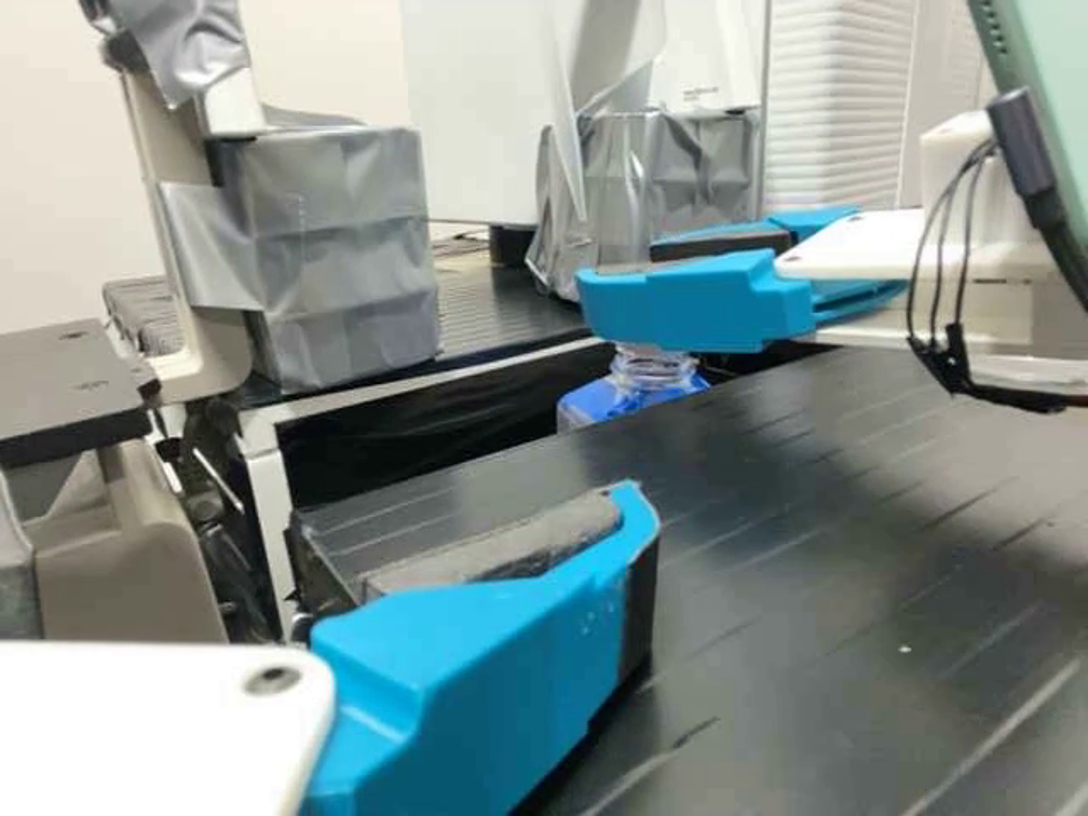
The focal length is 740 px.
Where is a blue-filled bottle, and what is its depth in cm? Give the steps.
Pixel: (648, 374)
Opposite edges: (559, 400), (692, 358)
Span in the image = √((692 - 559)² + (400 - 358)²) = 139 px
True span ≈ 7.1 cm
Depth = focal length × true span / span in the image = 740 × 7.1 / 139 = 37.8 cm
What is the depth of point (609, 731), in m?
0.142
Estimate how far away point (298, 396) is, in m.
0.354
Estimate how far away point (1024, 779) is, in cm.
12.8
